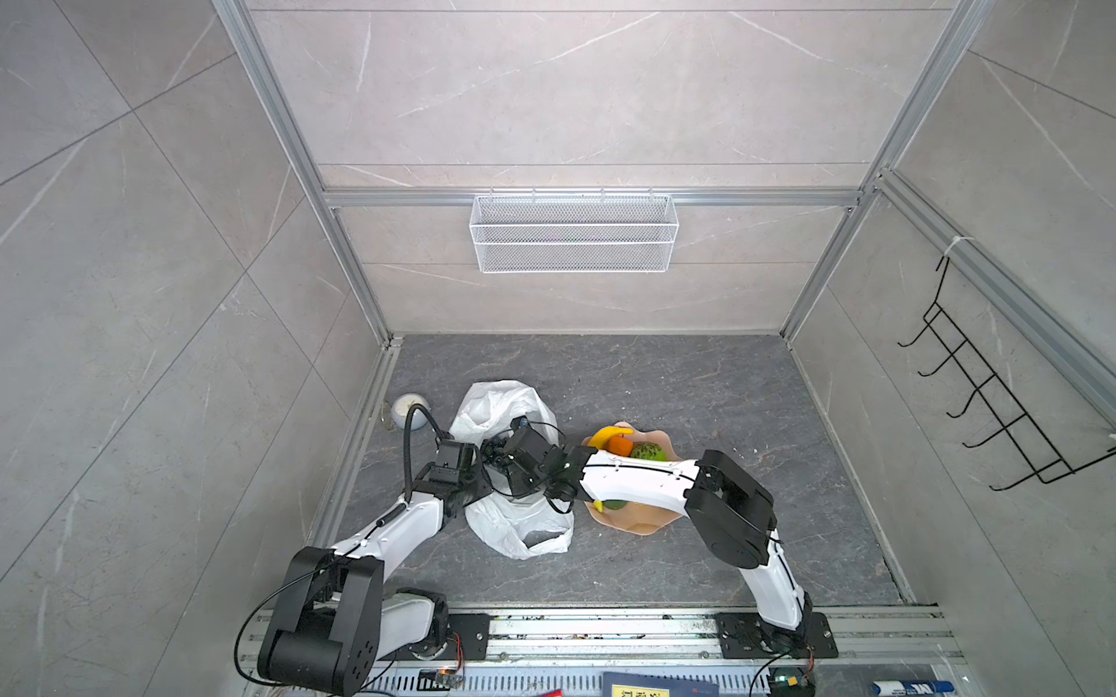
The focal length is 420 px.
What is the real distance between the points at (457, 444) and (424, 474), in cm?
7.7
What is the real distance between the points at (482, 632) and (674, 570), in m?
0.376
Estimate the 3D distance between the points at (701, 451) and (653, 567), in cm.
29.6
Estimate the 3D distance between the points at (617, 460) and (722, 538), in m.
0.175
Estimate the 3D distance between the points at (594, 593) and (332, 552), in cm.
50.8
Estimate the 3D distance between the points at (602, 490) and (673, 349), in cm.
66.9
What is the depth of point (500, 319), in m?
1.226
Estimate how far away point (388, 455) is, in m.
0.990
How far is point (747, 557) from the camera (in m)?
0.512
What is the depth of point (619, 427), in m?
0.947
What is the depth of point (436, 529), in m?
0.617
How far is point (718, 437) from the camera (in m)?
1.019
